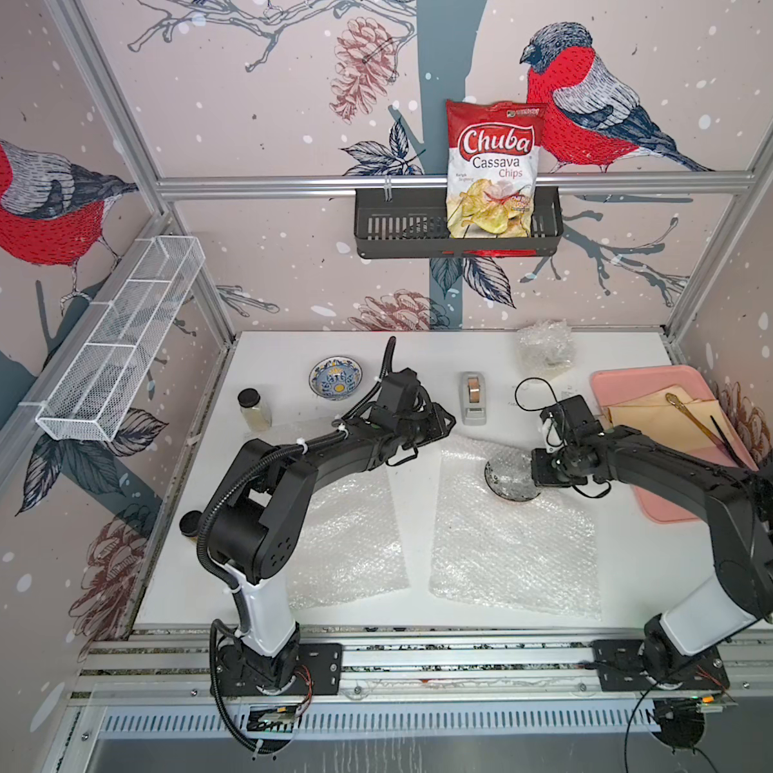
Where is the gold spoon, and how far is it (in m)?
(670, 397), 1.084 m
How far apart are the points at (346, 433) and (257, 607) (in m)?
0.23
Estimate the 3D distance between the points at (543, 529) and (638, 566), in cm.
17.3
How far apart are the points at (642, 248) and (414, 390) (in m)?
0.69
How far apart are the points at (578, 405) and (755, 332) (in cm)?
47.3
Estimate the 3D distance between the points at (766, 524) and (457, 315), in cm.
84.5
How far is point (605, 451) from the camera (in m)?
0.66
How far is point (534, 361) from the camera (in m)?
1.06
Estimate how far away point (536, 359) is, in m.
1.06
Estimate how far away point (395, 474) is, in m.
0.97
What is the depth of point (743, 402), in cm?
100.6
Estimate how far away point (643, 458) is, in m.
0.61
